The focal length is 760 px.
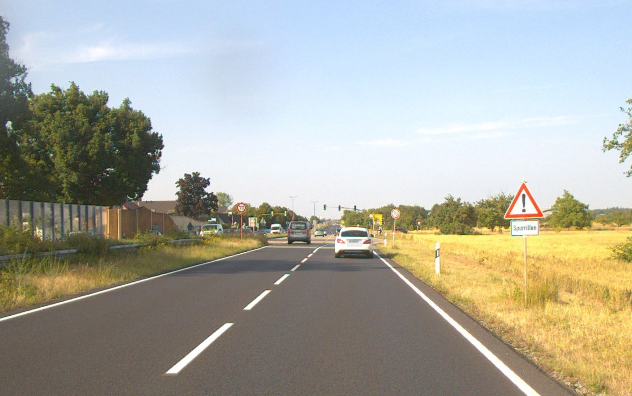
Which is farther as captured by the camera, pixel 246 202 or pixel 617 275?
pixel 246 202

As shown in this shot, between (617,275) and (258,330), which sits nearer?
(258,330)

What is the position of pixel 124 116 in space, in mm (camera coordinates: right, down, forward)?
(-18900, -7598, 76435)

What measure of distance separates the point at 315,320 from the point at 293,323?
16.9 inches

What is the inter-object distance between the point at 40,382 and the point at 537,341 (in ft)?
20.9

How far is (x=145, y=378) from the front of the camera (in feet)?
25.4

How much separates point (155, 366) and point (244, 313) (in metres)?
4.99

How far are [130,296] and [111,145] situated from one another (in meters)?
58.8

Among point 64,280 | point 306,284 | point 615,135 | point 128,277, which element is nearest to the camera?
point 64,280

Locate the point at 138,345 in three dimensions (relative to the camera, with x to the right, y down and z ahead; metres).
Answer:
(-2.26, 1.80, 9.77)

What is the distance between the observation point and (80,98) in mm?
77013

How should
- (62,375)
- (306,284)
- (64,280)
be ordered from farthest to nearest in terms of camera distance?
(306,284)
(64,280)
(62,375)

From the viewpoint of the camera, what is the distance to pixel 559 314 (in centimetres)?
1331

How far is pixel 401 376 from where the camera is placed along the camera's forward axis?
7737mm

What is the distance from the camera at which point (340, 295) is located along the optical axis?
55.0ft

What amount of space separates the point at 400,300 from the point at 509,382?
8161 millimetres

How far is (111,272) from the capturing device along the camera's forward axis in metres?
21.9

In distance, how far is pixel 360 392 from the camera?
6.99 m

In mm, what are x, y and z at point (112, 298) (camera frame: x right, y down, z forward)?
(-4205, 2000, 15947)

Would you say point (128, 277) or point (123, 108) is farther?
point (123, 108)

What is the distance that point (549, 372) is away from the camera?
8.05 metres

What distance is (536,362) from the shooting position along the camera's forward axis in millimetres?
8793

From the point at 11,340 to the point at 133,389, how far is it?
385 cm
